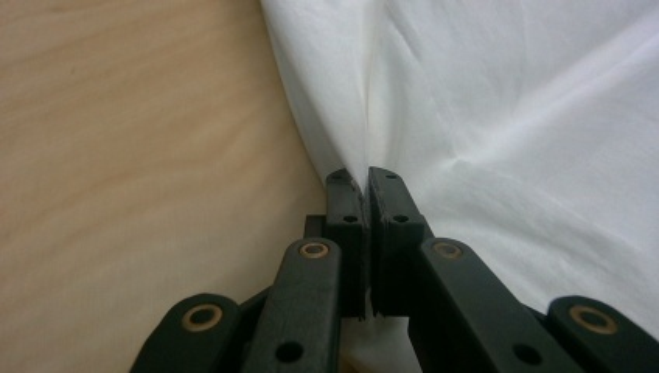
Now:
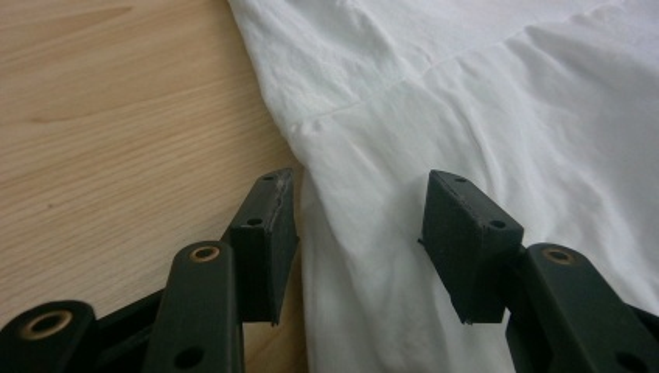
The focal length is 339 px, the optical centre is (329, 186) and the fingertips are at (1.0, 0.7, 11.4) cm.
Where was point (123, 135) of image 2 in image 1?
[129, 19]
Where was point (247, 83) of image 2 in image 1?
out of view
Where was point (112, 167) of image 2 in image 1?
[121, 42]
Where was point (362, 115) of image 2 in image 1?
out of view
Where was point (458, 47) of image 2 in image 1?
out of view
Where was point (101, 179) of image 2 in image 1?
[113, 51]
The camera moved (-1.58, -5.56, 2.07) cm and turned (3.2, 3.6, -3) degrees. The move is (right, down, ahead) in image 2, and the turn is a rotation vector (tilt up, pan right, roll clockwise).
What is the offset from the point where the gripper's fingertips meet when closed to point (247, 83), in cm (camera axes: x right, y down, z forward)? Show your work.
Same point in image 1: out of view, so can't triangulate
Estimated depth ~ 15.0 cm
Right of the camera = (x - centre x) * depth / focal length = (247 - 329) * 15.0 / 339 = -3.6 cm
Down from the camera = (y - centre y) * depth / focal length = (83 - 186) * 15.0 / 339 = -4.6 cm
From the fingertips = (right, down, depth) - fingertips = (-3.6, -4.6, 15.0) - (1.0, 0.7, 11.4) = (-4.6, -5.3, 3.6) cm
Would closing now pinch that exact spot? no
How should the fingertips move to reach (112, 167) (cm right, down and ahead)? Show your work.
Same point in image 1: (121, 42)
Lens distortion: small
Without the rotation = (121, 42) rotated by (-3.2, -3.6, 3) degrees = (103, 47)
Shift in y = 47 - 167 = -120 px
Pixels from centre = 47 - 186 = -139 px
Depth = (focal length * move down - pixels from centre * move ahead) / shift = (339 * (-5.56) - (-139) * 2.07) / (-120) = (-1884.84 - (-287.73)) / (-120) = -1597.11 / (-120) = 13.3 cm
Right of the camera = (x - centre x) * depth / focal length = (112 - 329) * 13.3 / 339 = -8.5 cm
Down from the camera = (y - centre y) * depth / focal length = (167 - 186) * 13.3 / 339 = -0.7 cm
From the fingertips = (right, down, depth) - fingertips = (-8.5, -0.7, 13.3) - (1.0, 0.7, 11.4) = (-9.5, -1.4, 1.9) cm
Would closing now pinch that exact spot? no
